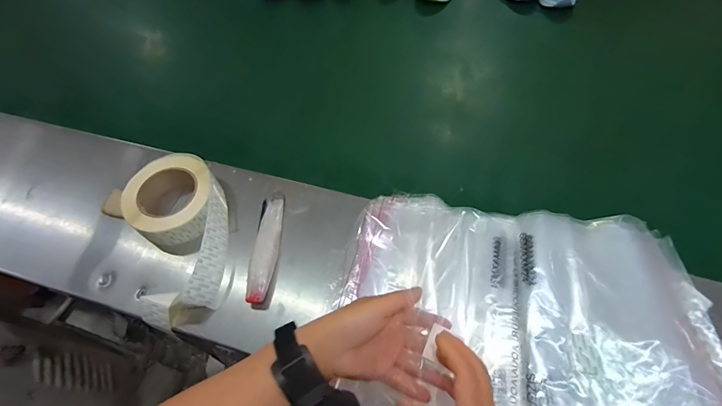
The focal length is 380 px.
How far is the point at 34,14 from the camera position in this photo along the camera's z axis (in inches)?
49.77

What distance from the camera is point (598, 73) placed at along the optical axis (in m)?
0.743

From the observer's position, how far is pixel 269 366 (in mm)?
329

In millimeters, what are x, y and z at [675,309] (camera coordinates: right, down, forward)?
(350, 118, 422)

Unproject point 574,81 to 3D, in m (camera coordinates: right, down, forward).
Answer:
(0.424, -0.241, 0.753)

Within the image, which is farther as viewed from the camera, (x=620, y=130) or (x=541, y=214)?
(x=620, y=130)

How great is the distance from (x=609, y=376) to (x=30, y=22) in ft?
5.840

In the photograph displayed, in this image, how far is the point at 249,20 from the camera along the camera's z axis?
36.15 inches

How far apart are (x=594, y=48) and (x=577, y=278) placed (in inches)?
21.83

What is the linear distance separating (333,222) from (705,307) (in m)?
0.453

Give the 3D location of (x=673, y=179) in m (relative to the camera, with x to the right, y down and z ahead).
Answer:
(0.528, -0.040, 0.642)

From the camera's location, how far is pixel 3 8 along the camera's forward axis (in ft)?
3.982

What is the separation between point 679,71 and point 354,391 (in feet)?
2.609

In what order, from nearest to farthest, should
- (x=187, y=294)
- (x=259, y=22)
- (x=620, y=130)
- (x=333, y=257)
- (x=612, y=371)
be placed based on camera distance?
(x=612, y=371)
(x=187, y=294)
(x=333, y=257)
(x=620, y=130)
(x=259, y=22)

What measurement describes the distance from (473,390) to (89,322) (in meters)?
1.391

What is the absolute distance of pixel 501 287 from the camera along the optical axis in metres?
0.444

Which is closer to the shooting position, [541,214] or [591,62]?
[541,214]

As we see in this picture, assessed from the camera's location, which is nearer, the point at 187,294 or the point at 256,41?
the point at 187,294

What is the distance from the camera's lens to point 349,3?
0.836 m

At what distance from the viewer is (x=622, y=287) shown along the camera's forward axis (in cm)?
42.4

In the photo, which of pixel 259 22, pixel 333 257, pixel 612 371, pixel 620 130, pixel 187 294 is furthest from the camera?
pixel 259 22

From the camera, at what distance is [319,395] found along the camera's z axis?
33.9cm

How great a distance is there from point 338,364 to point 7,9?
1.608 metres
